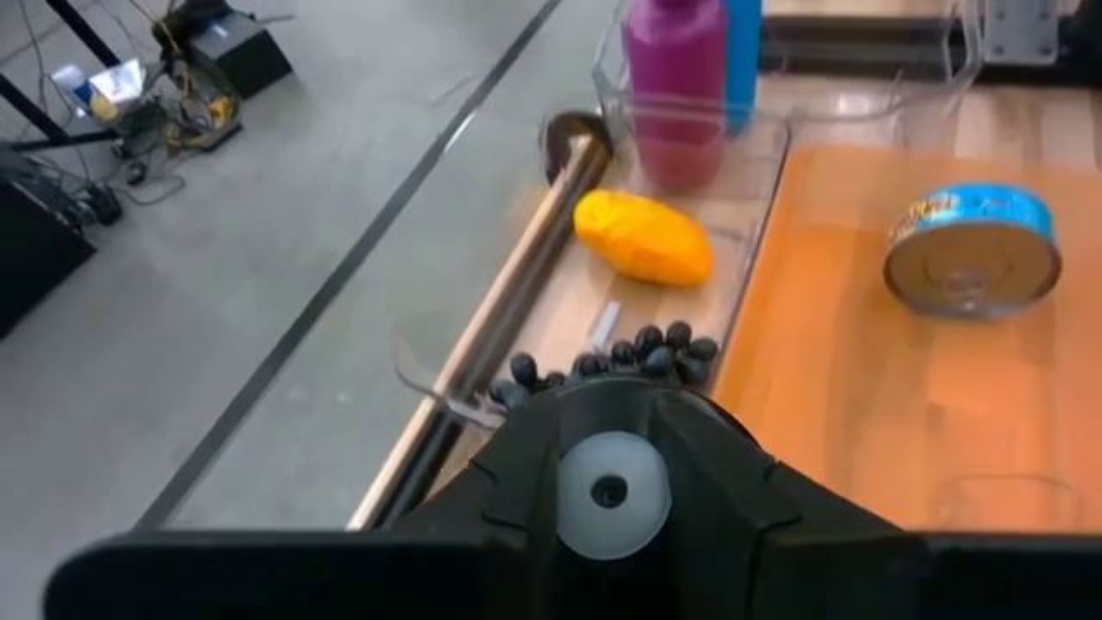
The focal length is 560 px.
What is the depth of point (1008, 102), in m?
0.458
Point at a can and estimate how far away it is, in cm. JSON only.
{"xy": [973, 255], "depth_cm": 32.0}
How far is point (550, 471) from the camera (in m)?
0.075
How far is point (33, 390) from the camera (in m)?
1.811
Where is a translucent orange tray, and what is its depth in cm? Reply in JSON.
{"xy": [932, 414], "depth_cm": 32.8}
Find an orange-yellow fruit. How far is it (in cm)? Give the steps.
Position in the image: (637, 233)
Opposite edges: (573, 215), (714, 262)
Size in pixels = √((714 - 573)² + (262 - 215)²) = 149 px
Real size ≈ 11.0 cm
Distance from the camera = focal length · real size / size in pixels = 560 · 11.0 / 149 = 41.3 cm
